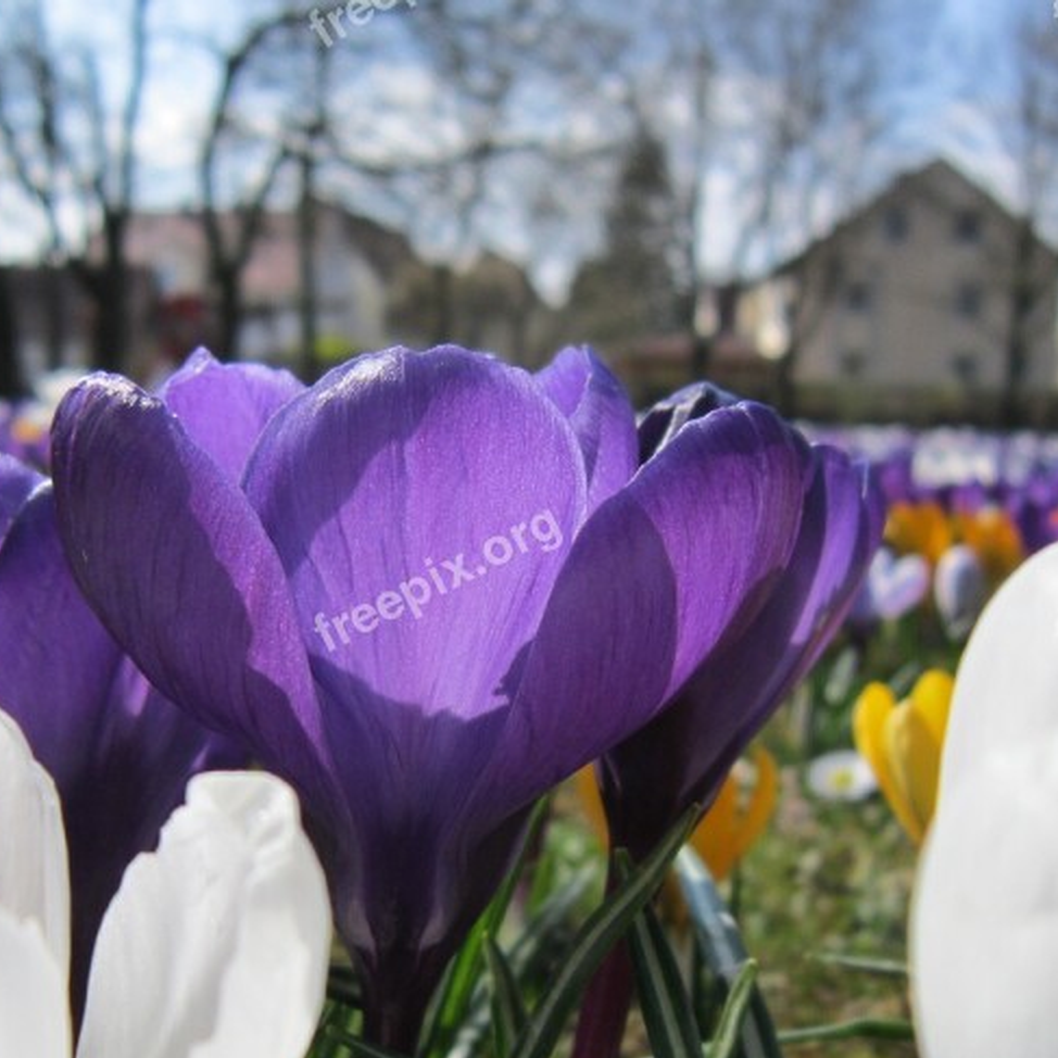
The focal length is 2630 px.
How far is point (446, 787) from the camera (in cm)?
19.8
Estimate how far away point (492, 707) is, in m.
0.20
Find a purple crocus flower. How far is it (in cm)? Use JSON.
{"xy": [720, 698], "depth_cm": 21.5}
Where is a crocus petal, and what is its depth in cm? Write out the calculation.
Pixel: (398, 531)
Endpoints: (407, 909), (429, 353)
Size in the image = sqrt((429 - 407)^2 + (909 - 353)^2) = 556 px
Real size: about 4.1 cm
Distance = focal length * real size / size in the image = 2630 * 4.1 / 556 = 19.4 cm
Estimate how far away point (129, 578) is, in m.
0.19
